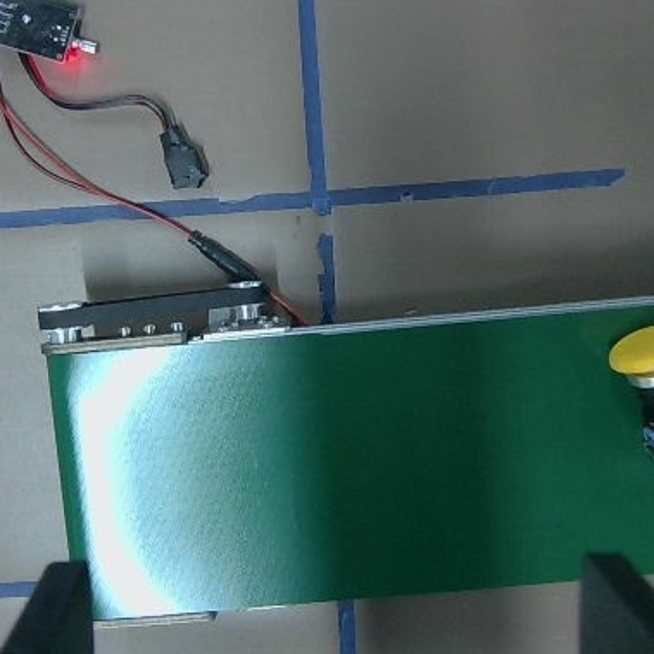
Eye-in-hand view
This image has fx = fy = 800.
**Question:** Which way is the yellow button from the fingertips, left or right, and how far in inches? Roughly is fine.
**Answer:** 7 right

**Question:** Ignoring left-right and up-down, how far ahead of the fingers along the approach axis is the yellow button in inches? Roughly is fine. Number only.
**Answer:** 10

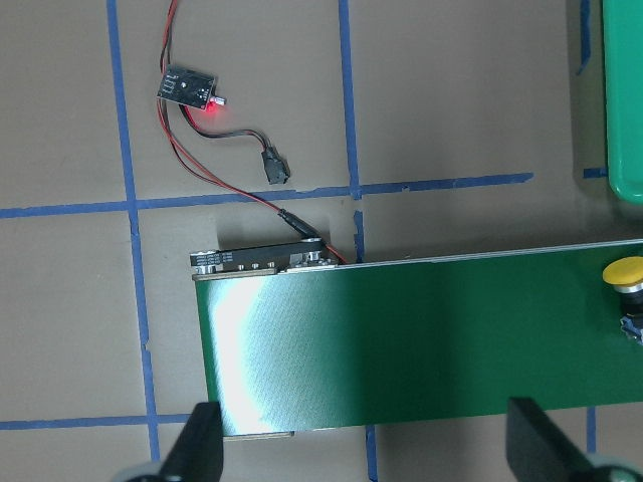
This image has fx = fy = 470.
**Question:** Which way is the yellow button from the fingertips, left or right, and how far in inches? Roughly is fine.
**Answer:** 10 right

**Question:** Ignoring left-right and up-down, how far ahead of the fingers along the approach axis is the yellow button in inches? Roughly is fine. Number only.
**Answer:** 10

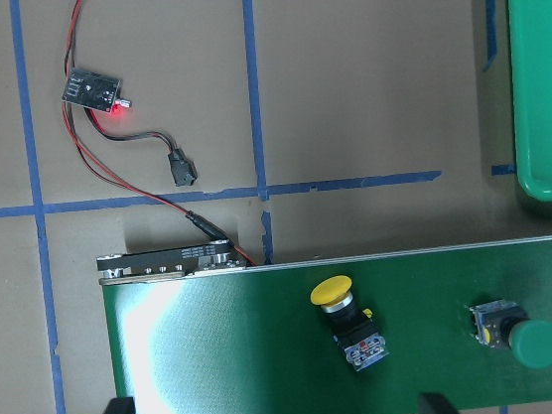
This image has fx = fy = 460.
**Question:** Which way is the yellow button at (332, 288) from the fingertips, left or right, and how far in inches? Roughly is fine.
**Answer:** 3 right

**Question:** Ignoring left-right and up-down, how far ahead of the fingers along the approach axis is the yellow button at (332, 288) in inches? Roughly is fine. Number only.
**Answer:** 10

